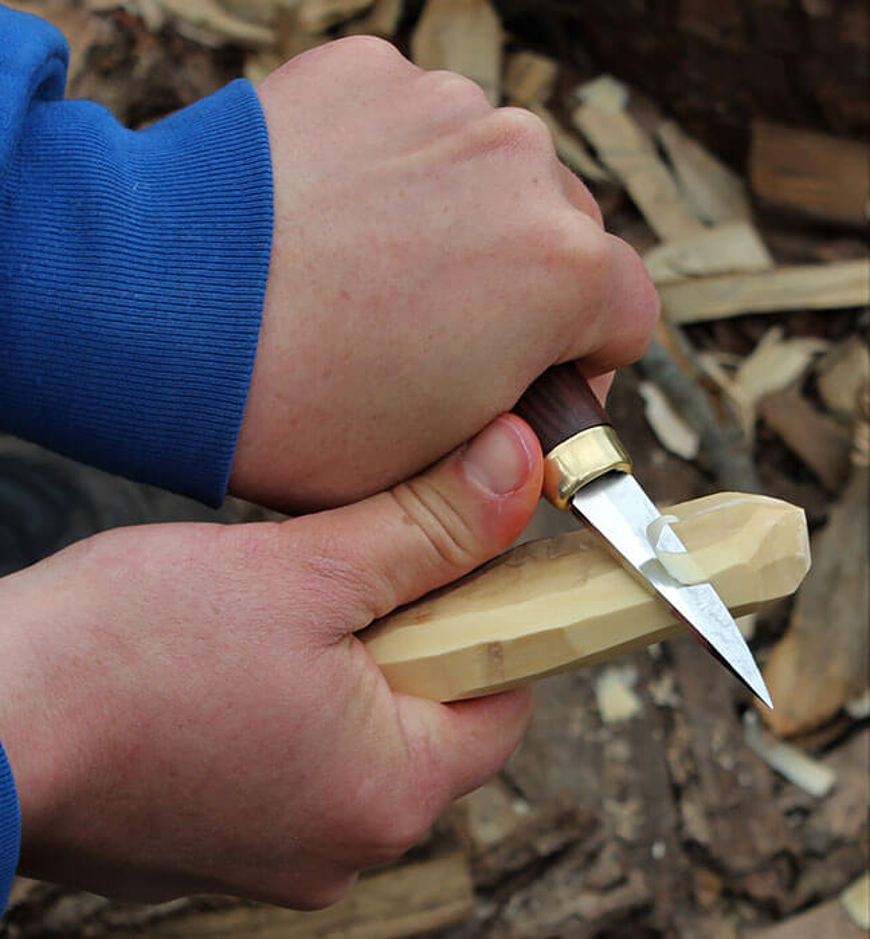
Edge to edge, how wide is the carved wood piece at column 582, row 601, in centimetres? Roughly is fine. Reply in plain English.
The true width of the carved wood piece at column 582, row 601 is 3 centimetres.
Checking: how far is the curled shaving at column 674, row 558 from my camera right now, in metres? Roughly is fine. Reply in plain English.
The z-distance from the camera to the curled shaving at column 674, row 558 is 0.39 metres.
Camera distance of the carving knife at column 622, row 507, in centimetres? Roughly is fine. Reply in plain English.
Relative to the camera, the carving knife at column 622, row 507 sits at a depth of 40 centimetres.
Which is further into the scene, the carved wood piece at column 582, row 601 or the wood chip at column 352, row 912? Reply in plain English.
Of the carved wood piece at column 582, row 601 and the wood chip at column 352, row 912, the one sitting further away is the wood chip.
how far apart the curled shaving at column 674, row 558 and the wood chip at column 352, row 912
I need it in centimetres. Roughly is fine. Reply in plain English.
The wood chip at column 352, row 912 lies at a distance from the curled shaving at column 674, row 558 of about 21 centimetres.
